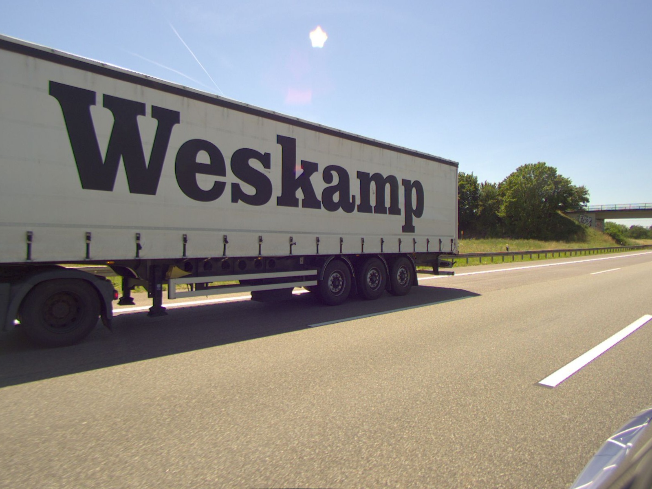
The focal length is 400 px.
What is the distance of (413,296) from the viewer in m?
11.2

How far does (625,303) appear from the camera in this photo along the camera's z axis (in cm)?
1006

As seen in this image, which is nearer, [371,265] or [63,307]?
[63,307]

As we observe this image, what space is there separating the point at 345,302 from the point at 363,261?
1589 millimetres

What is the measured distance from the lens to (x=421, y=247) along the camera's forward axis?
39.1ft

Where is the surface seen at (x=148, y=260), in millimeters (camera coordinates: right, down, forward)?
(-2853, 249, 6315)

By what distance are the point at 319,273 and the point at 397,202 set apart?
3270 millimetres

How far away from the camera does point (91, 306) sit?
6.00 meters

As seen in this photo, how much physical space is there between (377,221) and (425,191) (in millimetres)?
2793

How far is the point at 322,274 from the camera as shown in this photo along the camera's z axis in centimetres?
962

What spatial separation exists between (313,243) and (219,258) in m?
2.17

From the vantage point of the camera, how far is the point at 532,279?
16330 mm

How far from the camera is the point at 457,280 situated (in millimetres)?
15489

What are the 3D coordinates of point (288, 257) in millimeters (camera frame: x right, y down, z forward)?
(-854, 274, 9060)

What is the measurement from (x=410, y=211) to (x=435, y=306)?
3104mm

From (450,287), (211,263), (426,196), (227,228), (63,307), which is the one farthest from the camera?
(450,287)

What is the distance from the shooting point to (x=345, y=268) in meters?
9.79

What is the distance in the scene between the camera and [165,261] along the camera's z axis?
22.8ft

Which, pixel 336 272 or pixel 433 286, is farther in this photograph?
pixel 433 286

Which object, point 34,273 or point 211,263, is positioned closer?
point 34,273

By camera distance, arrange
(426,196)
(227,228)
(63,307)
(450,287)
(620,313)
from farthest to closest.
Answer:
1. (450,287)
2. (426,196)
3. (620,313)
4. (227,228)
5. (63,307)

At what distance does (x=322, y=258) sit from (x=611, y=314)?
19.9 ft

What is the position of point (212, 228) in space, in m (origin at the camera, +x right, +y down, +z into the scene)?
(-2.02, -0.28, 7.10)
